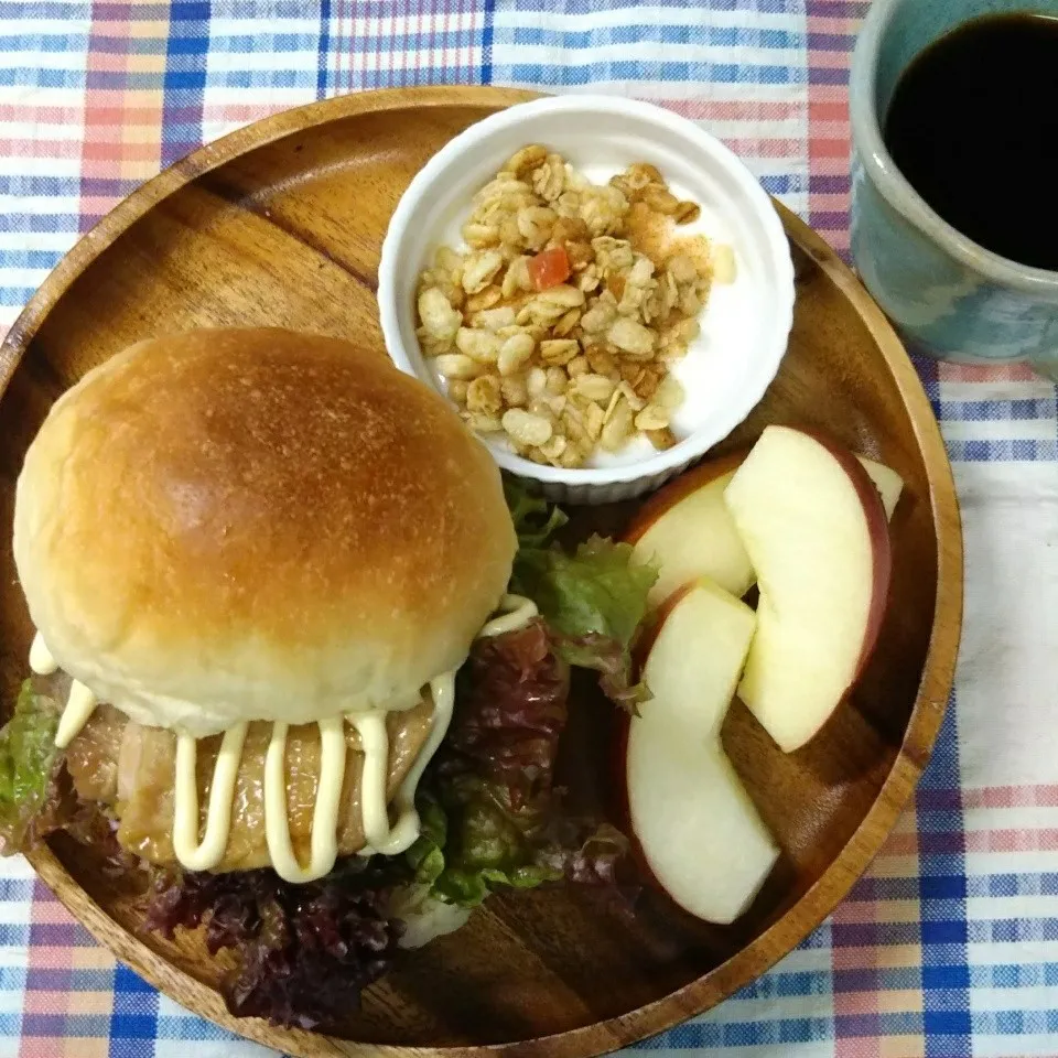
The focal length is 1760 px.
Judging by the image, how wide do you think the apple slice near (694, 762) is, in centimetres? Approximately 2.3 cm.
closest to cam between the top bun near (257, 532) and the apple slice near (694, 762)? Going with the top bun.
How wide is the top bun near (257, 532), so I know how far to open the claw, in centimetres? roughly 9.4 cm
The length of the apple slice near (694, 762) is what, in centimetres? Around 7.4 cm long.
